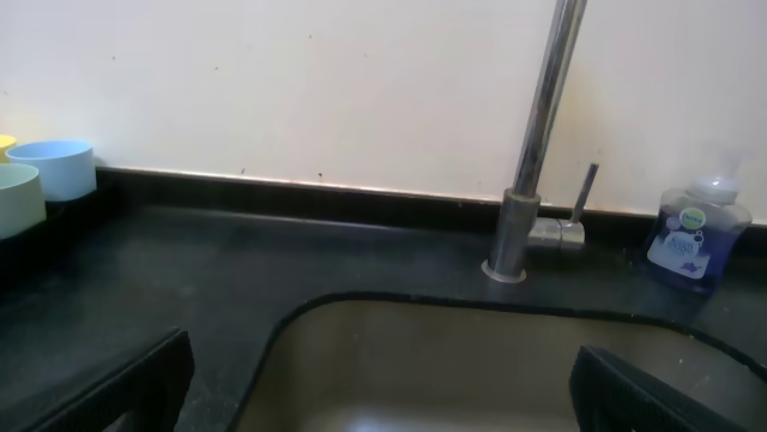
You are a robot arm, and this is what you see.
**If I wanted my jaws lined up with the chrome faucet seen at (x=523, y=229), how far would I slide sideways?**
Right by 13.7 cm

**Give me the range from the camera to the chrome faucet seen at (x=523, y=229).**
39.4 cm

**Looking at this photo, what's the depth of the white cup seen at (x=22, y=202)?**
35.8 cm

**In order to align with the white cup seen at (x=22, y=202), should the arm translate left or right?**
Left

